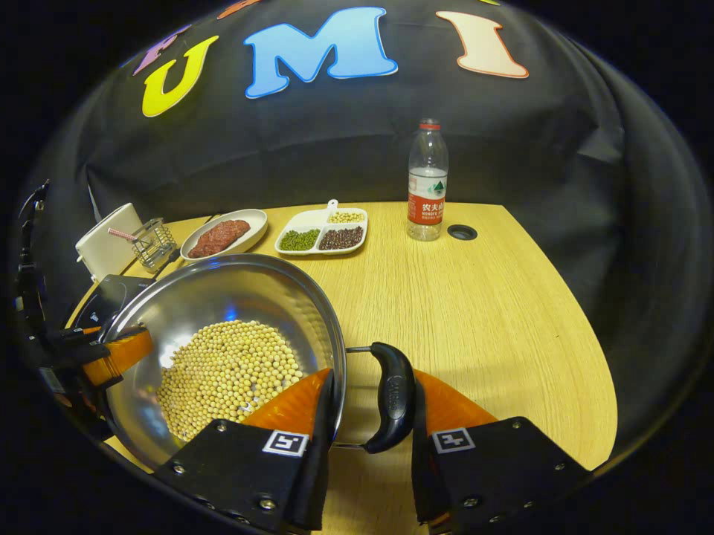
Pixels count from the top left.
Measured from the camera, point [216, 384] is 7 inches away.
Between point [195, 196] and point [304, 412], the one that comes first in depth is point [304, 412].
The extra depth of point [222, 217] over point [161, 296] is 12 inches.
